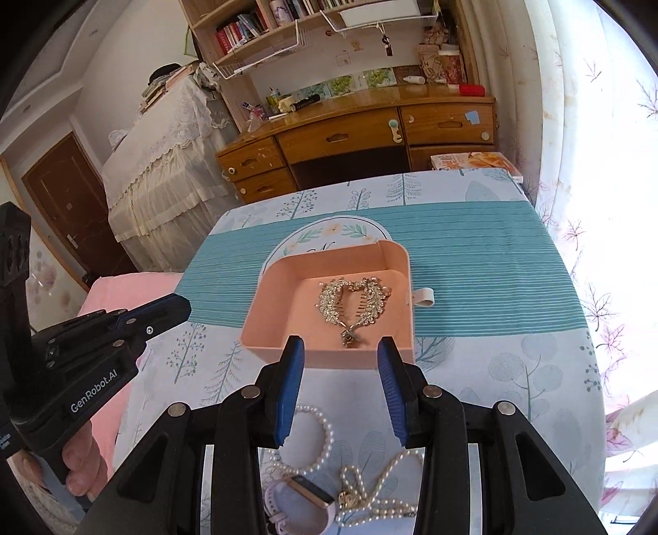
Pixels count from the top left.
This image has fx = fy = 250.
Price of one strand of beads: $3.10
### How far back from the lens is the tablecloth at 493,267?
10.3 inches

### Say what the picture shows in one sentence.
A black gripper with blue-tipped jaws is open over a cloth-covered table holding jewellery and a pink box, in a room with a wooden desk.

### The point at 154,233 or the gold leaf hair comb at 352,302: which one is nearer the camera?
The gold leaf hair comb at 352,302

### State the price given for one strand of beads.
One strand of beads costs $3.10.

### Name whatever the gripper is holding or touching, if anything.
Nothing; the jaws are empty.

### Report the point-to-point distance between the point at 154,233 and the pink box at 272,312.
65.0 inches

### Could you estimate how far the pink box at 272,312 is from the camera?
11.9 inches

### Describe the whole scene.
A table with a teal-striped, leaf-patterned cloth holds an open pink box with a sparkly, leaf-like ornament inside, and pearl strands and a pale watch-like item lie nearer the camera. Behind it are a wooden desk with drawers and shelves of books, with a sheer curtain on the right and a brown door on the left. Black gripper jaws with blue inner tips reach in from the bottom, and part of a hand shows on the left.

